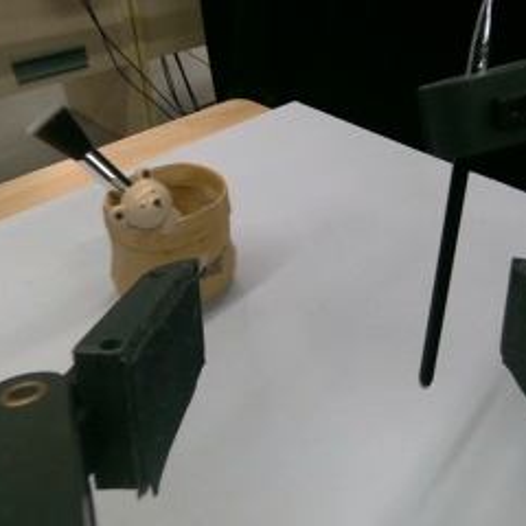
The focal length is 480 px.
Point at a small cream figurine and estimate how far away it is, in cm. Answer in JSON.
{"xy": [145, 209], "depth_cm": 25.6}
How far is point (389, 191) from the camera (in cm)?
45.6
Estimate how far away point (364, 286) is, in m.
0.36
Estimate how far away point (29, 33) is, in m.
1.29
